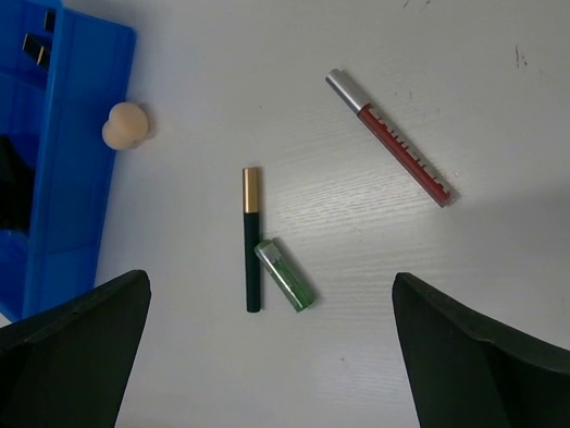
At what distance from the camera does the spot at pixel [304, 300] appear, in millimetres?
355mm.
Let me know the depth of the spot at pixel [363, 322]. I need it in millimetres.
342mm.
how far between the spot at pixel [504, 265] and the spot at pixel [497, 302]
I need it in millimetres.
26mm.
